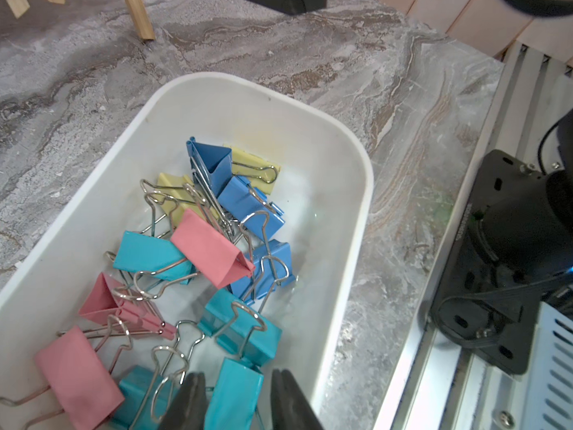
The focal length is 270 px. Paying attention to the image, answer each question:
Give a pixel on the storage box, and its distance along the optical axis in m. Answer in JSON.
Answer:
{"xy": [235, 88], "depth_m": 0.211}

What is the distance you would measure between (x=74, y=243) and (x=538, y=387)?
335 millimetres

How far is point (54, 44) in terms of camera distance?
25.8 cm

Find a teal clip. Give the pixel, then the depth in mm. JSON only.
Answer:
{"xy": [230, 402], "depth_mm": 131}

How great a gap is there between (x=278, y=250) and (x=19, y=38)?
1.133 feet

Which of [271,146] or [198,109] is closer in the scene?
[198,109]

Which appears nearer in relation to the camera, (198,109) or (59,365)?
(59,365)

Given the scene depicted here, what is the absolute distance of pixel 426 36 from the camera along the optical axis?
421 mm

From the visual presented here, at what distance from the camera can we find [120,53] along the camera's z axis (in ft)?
0.904

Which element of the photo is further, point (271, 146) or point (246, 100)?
point (271, 146)

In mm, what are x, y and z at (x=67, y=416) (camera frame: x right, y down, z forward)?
(-117, 101, 124)

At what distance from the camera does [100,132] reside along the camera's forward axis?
23.1 centimetres

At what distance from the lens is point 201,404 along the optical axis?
0.266ft

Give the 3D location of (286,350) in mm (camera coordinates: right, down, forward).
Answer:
(-1, 83, 179)

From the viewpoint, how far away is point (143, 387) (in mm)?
143

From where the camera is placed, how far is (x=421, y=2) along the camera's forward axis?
0.445 m

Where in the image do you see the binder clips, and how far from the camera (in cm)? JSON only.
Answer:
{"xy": [212, 250], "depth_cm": 16.1}

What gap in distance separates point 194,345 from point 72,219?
0.107 m

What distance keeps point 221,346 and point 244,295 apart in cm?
3.6

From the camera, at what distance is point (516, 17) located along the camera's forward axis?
430mm
